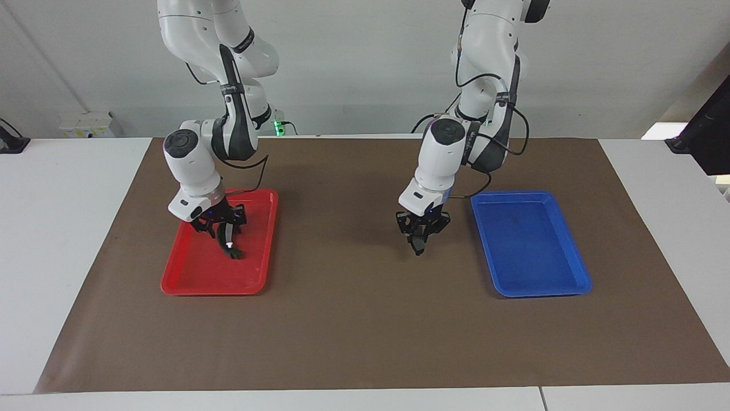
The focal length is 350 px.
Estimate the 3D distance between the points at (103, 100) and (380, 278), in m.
1.782
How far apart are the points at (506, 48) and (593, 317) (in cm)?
69.2
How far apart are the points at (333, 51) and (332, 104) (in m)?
0.310
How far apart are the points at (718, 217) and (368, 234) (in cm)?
109.7
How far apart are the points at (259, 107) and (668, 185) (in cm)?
141.2
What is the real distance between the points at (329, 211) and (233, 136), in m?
0.372
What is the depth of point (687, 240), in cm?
103.5
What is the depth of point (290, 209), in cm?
106.3
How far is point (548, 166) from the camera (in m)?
1.182
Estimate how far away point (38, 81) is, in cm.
168.0
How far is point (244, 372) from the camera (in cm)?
80.0
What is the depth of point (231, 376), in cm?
79.4
